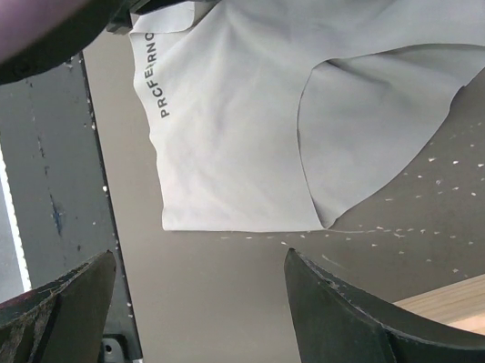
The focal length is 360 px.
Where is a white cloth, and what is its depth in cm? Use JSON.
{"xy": [290, 100], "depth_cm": 23.2}
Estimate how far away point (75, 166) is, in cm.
31.3
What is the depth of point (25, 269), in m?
0.351
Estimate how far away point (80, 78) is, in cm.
30.2
